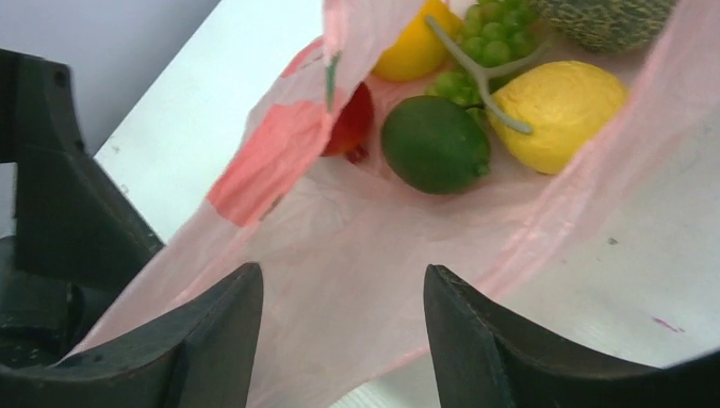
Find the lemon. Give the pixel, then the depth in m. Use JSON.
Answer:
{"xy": [559, 111], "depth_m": 0.271}

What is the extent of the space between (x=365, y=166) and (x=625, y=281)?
0.206 m

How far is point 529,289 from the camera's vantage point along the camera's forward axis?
0.301 metres

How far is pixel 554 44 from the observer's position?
0.328 m

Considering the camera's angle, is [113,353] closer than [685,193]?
Yes

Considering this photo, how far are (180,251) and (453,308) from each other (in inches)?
4.38

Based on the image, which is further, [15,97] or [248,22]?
[248,22]

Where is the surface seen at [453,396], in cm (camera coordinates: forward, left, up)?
(10.8, -2.2, -4.5)

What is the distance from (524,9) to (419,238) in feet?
0.615

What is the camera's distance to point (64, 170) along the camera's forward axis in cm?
20.6

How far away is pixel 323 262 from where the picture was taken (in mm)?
374

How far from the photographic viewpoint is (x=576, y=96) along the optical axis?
0.269 m

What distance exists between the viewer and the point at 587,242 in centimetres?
29.8

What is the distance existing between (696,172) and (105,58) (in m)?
0.628

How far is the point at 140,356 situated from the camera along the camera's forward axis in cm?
7.3

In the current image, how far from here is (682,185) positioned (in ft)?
0.948

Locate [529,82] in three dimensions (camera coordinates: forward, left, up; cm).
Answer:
(28.7, -10.4, 7.4)

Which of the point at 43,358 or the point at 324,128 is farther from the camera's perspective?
the point at 43,358
